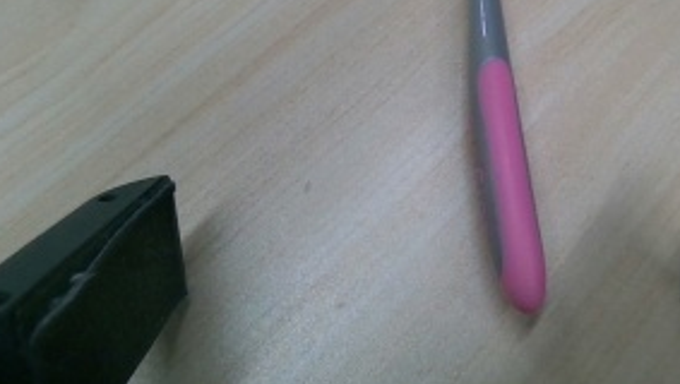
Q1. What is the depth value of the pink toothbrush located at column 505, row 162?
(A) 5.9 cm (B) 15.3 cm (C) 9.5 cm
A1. C

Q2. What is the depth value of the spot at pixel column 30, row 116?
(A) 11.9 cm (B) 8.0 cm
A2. A

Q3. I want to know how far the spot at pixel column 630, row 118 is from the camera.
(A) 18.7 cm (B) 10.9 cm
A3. B

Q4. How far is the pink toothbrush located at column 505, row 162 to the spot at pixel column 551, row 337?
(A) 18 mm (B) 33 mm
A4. B

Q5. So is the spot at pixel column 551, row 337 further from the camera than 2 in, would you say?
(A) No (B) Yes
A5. B

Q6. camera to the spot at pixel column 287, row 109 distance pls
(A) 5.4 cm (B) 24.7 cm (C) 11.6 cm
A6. C

